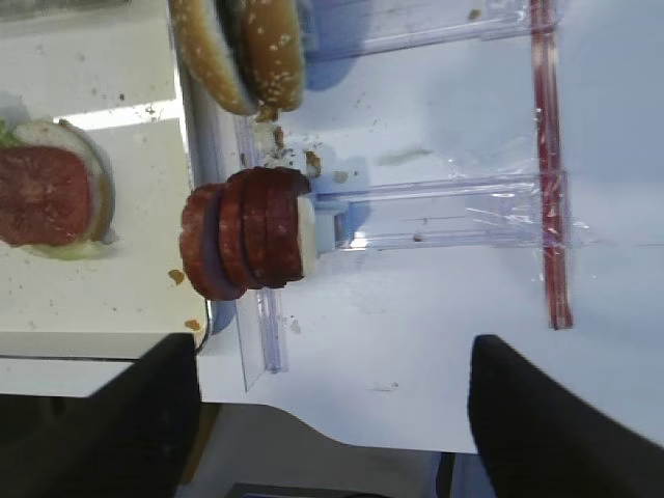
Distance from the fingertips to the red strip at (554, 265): 7.4 inches.
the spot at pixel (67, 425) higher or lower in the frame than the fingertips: Lower.
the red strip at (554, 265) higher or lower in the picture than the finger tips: Higher.
